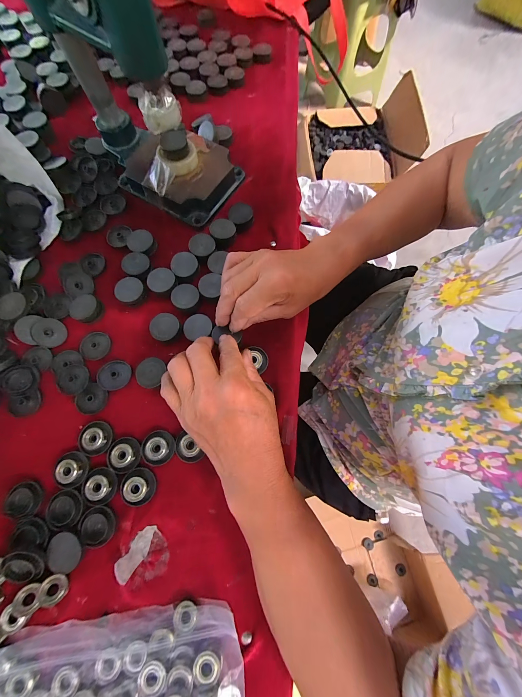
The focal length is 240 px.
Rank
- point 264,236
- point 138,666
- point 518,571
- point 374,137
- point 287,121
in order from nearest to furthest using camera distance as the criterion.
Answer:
1. point 518,571
2. point 138,666
3. point 264,236
4. point 287,121
5. point 374,137

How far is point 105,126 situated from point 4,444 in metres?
0.40

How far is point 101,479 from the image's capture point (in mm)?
234

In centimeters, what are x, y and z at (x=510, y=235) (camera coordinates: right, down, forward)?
(19.9, -9.0, 18.6)

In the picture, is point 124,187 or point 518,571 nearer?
point 518,571

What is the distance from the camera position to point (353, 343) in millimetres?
352

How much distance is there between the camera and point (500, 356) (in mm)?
170

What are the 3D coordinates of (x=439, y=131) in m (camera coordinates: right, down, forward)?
(1.062, -1.284, 1.395)

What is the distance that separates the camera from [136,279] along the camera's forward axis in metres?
0.29

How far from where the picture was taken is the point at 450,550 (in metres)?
0.19

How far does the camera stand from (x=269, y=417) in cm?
19.9

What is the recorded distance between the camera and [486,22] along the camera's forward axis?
1417mm

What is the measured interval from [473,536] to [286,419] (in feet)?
0.56

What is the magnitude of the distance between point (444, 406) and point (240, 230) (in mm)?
301

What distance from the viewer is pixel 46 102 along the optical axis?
0.37 meters

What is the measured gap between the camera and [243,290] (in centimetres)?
23.0

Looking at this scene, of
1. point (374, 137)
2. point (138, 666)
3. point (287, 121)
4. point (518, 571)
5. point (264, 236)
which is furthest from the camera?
point (374, 137)

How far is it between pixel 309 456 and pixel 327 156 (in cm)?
124.8

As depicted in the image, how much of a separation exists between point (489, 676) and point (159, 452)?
0.902 ft

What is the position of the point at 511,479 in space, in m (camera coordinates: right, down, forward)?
(0.173, 0.090, 0.161)

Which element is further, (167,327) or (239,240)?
(239,240)

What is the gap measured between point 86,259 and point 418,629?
46.56 inches

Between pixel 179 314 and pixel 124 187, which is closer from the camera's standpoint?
pixel 179 314
